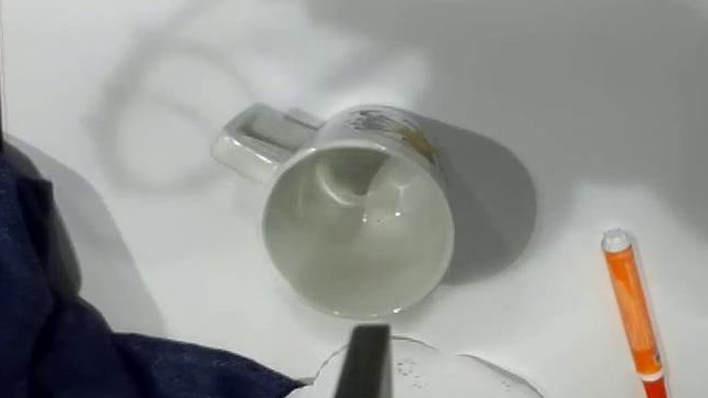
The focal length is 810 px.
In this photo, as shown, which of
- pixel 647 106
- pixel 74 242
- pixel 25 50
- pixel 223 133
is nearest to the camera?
pixel 223 133

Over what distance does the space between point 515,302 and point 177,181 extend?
0.214 meters

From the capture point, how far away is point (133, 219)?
0.502 metres

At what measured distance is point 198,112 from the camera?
469 mm

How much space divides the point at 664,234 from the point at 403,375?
0.188 metres

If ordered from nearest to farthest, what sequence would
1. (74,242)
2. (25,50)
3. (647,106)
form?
(647,106), (25,50), (74,242)

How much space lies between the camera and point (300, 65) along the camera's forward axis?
452mm

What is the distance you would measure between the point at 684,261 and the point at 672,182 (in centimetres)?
5.3

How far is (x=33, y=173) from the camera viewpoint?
1.629 feet

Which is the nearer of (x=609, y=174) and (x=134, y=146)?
(x=609, y=174)

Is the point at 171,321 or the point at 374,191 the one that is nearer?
the point at 374,191

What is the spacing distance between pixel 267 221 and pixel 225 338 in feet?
0.509

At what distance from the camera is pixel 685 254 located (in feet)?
1.531

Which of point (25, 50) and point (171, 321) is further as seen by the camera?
point (171, 321)

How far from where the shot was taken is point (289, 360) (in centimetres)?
52.9

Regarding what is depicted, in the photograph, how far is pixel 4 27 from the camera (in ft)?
1.523

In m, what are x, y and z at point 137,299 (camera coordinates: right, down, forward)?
(-0.134, 0.063, 0.524)

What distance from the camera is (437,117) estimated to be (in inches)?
17.86

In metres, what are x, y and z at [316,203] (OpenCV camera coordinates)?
(-0.020, 0.003, 0.453)

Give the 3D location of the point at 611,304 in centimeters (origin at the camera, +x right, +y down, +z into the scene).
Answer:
(16.0, 6.5, 48.5)

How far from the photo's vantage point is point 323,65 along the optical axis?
1.476ft

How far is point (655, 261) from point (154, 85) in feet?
1.002

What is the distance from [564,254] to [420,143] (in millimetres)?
129
